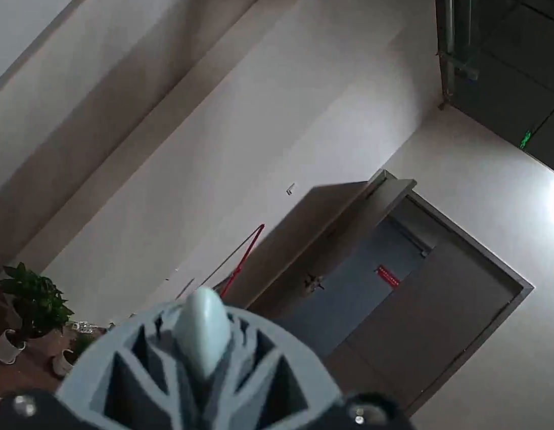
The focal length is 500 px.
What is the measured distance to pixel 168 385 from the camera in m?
0.092

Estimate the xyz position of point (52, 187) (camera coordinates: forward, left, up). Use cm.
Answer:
(203.6, 97.2, 10.7)

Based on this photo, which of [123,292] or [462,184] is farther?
[462,184]

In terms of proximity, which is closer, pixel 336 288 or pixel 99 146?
pixel 99 146

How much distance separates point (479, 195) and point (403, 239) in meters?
1.140

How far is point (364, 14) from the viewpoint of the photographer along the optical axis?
2.521 meters

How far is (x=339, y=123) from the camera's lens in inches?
139.11

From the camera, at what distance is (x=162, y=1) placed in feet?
5.984

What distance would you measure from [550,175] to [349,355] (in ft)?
7.351

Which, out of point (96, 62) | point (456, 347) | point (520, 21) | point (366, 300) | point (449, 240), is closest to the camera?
point (96, 62)

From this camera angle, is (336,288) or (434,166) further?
(336,288)

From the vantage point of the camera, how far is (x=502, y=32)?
585.7 centimetres

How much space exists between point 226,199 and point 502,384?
2.657 m

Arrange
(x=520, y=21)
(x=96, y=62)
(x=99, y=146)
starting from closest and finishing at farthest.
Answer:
1. (x=96, y=62)
2. (x=99, y=146)
3. (x=520, y=21)

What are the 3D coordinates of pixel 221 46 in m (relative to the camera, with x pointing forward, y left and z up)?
(2.136, 0.238, 0.752)

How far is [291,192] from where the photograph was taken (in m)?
3.691

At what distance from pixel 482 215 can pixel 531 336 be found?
102.0cm

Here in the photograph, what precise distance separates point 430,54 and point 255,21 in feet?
7.153

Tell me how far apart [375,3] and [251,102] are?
873mm

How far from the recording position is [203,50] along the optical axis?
2.147 meters

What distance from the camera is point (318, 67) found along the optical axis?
2.532 meters

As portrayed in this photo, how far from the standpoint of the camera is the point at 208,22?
205.5 centimetres

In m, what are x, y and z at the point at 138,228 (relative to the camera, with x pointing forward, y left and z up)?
(2.317, 0.658, -0.073)
